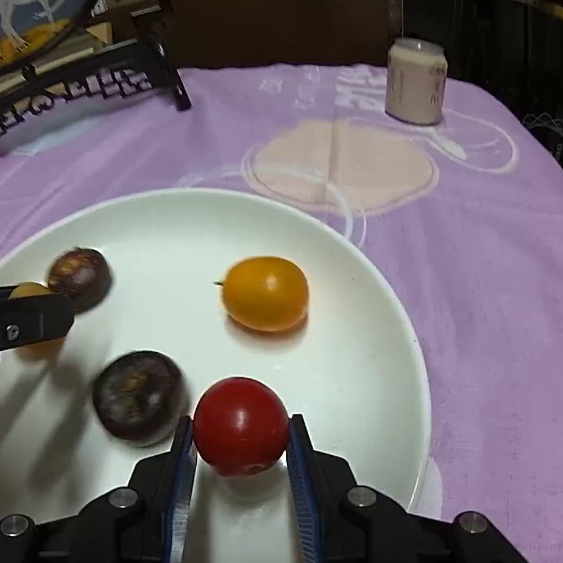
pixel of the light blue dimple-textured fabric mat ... Can't see any light blue dimple-textured fabric mat.
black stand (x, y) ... x=23, y=56
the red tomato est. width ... 2.8cm.
